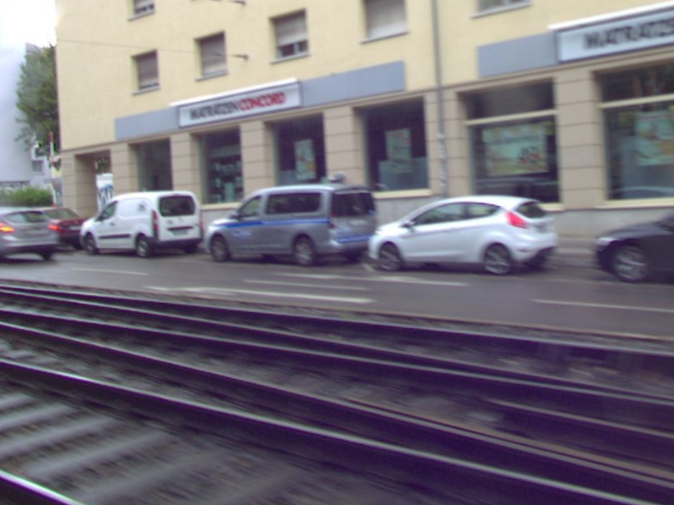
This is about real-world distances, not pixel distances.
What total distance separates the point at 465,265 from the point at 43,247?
35.7ft

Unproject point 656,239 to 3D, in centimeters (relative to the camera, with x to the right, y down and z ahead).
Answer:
(519, -21, 1352)

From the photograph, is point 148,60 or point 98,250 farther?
point 148,60

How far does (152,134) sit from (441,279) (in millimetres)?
18616

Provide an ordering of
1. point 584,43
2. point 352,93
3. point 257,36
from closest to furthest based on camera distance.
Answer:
point 584,43, point 352,93, point 257,36

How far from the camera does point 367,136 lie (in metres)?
24.6

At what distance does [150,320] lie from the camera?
1015cm

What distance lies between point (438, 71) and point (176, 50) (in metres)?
11.3

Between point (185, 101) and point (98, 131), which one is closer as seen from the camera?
point (185, 101)

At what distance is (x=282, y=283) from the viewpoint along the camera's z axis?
14131mm

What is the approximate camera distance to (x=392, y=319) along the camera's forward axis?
9430 mm

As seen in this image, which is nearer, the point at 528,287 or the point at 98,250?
the point at 528,287

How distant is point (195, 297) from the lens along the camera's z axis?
11785mm

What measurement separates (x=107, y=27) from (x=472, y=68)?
658 inches

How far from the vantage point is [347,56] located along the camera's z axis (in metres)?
24.0

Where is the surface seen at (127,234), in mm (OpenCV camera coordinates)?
(-5879, -500, 23449)

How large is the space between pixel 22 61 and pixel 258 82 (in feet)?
134

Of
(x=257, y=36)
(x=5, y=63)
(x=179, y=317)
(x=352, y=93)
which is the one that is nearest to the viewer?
(x=179, y=317)

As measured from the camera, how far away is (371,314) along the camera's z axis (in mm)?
9670

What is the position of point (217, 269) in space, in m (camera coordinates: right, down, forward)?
(-2.53, 0.33, 17.68)

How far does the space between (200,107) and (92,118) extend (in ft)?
22.0

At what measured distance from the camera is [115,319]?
10.4 metres

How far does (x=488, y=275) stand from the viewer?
15.3m
